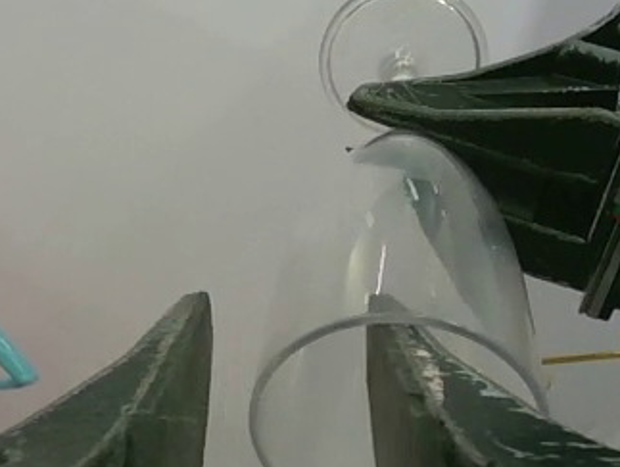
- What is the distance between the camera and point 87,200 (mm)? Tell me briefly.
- About 607 mm.
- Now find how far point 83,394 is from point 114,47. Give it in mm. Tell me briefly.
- Straight line: 544 mm.
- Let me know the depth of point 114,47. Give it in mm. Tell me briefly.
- It's roughly 596 mm from the lens.
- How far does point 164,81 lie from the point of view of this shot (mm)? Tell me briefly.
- Its depth is about 616 mm.
